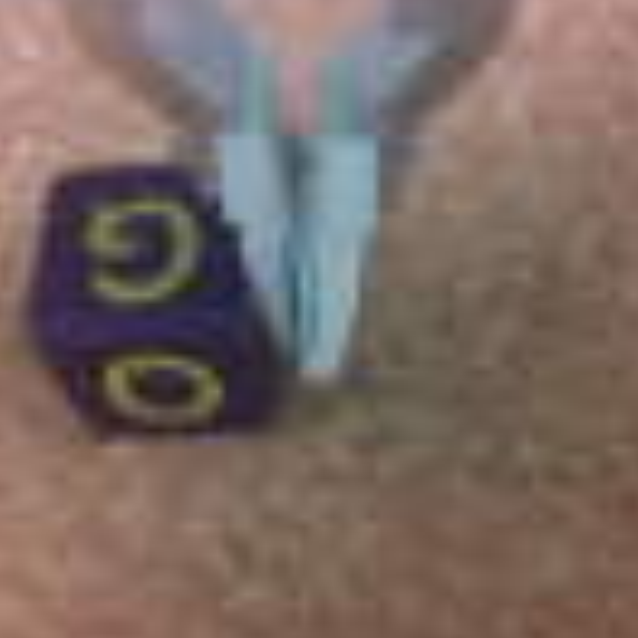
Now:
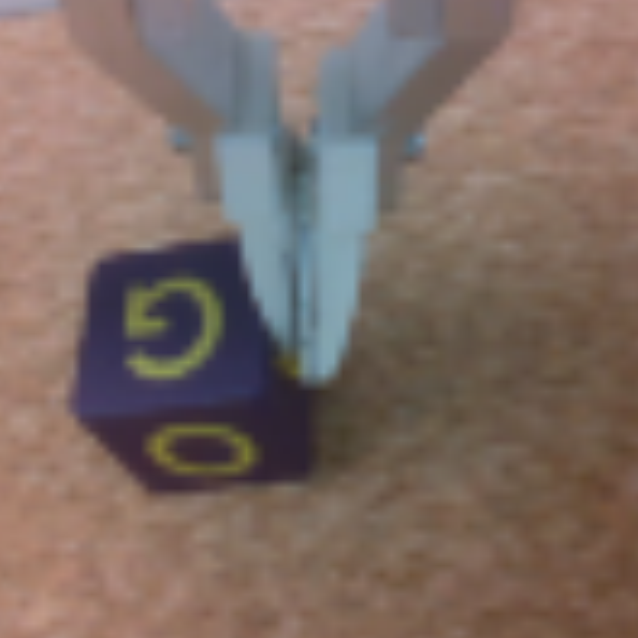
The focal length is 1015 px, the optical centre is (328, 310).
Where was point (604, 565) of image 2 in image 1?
[65, 532]
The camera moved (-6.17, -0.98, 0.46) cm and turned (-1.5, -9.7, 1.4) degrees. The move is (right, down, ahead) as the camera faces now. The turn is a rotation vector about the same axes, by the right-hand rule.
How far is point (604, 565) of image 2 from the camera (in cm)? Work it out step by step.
In image 1: (65, 532)
Lens distortion: small
Without the rotation = (65, 532) rotated by (1.5, 9.7, -1.4) degrees = (248, 503)
Parallax in x = 248 - 604 = -356 px
Pixels from centre = 248 - 328 = -80 px
Depth = (focal length * move right - pixels from centre * move ahead) / parallax = (1015 * (-6.17) - (-80) * 0.46) / (-356) = (-6262.55 - (-36.8)) / (-356) = -6225.75 / (-356) = 17.5 cm
